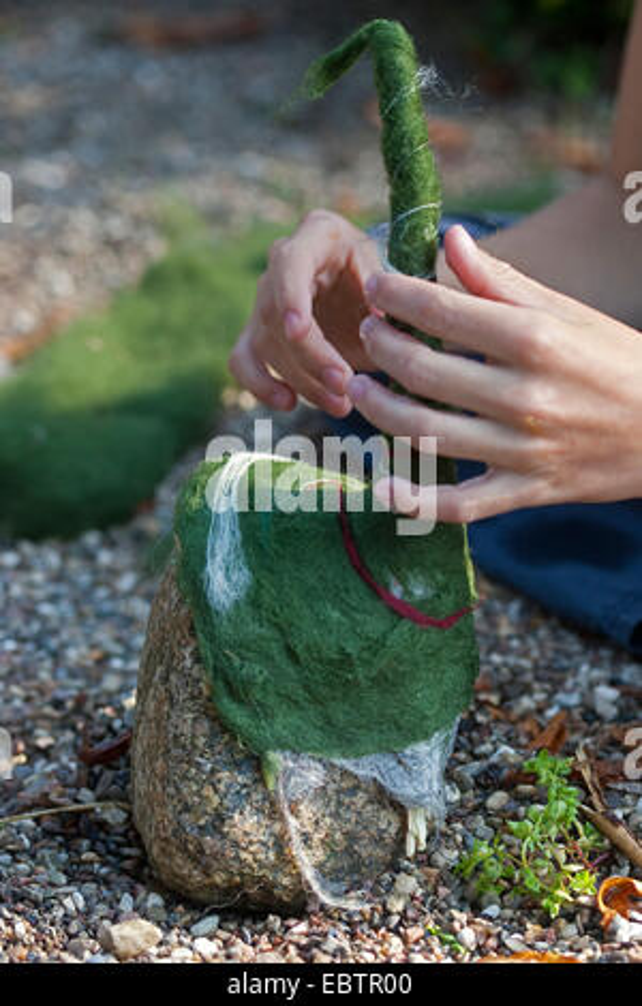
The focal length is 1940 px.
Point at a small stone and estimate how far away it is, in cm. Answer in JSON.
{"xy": [129, 938], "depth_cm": 94.3}
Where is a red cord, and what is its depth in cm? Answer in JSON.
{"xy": [381, 589], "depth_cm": 94.1}
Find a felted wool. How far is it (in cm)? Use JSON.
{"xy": [304, 568], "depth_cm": 94.6}
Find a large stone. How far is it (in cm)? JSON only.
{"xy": [232, 793], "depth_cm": 95.7}
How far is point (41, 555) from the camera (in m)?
1.418
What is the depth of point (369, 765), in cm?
96.2
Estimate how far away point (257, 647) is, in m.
0.949
